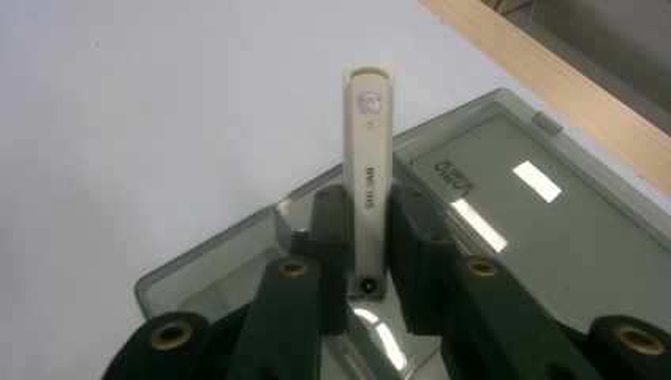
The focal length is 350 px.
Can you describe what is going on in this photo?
A dark gripper is holding a white nail clipper upright between its two jaws. Behind and below it is an open, see-through grey plastic case with its lid folded back. Bright reflections of lights show on the plastic.
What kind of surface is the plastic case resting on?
It is resting on a plain white surface with a light wooden edge.
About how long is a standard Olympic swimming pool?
An Olympic swimming pool is 50 metres long.
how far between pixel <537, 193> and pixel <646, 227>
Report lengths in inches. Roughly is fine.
3
